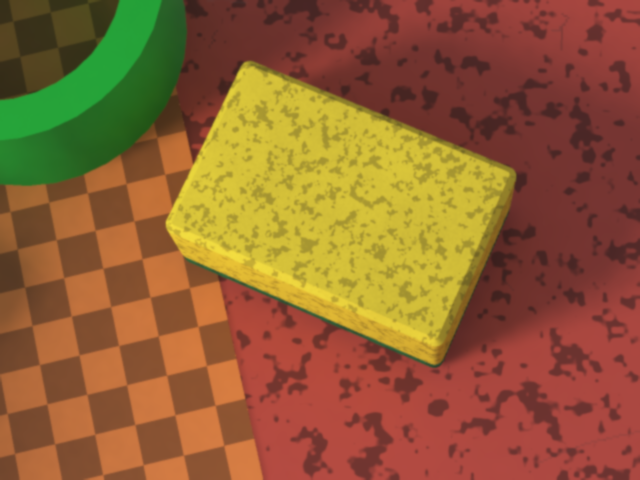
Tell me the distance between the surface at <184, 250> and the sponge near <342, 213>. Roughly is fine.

2 inches.

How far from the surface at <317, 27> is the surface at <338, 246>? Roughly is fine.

4 inches.

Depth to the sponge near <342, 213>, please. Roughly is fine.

19 inches.

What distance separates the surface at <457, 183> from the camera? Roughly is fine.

19 inches.

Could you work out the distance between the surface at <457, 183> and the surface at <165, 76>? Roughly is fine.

4 inches.

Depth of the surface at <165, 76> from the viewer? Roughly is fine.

20 inches.

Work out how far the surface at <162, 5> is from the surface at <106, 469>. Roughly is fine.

6 inches.

